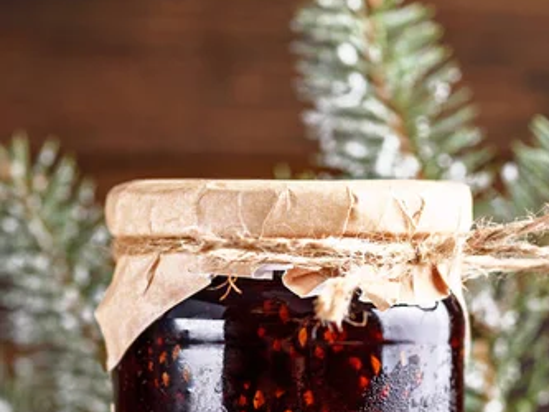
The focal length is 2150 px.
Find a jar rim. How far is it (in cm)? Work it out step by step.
Location: (287, 206)
Opposite edges: (106, 210), (469, 206)
Apparent size = √((469 - 106)² + (210 - 206)²) = 363 px
True size ≈ 7.2 cm
Depth = focal length × true size / apparent size = 2150 × 7.2 / 363 = 42.6 cm
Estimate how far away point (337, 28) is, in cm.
57.6
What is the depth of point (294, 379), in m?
0.429
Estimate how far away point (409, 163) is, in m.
0.581
